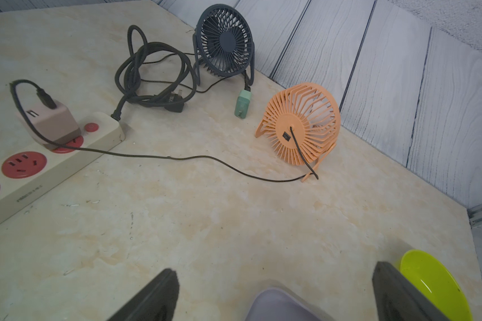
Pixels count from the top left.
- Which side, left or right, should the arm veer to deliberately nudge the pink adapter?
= left
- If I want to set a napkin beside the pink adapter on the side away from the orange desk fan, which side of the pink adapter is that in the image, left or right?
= left
